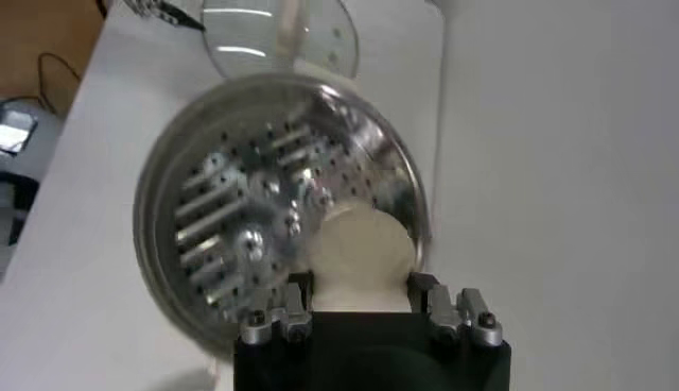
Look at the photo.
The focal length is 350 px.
Query: point (580, 23) further from lens than point (139, 60)
(yes/no)
Result: No.
Query: How much is the distance from point (621, 149) to point (131, 66), in mm?
Result: 652 mm.
Query: How far apart, point to point, are point (460, 335) and point (580, 23), in mm?
Result: 463 mm.
Query: What's the range from the camera to point (460, 335), in mm?
Result: 150 mm.
Query: Point (621, 149) — depth, in mm?
Result: 347 mm.
Query: Distance of point (131, 66) from camera < 320 mm? (yes/no)
Result: No.
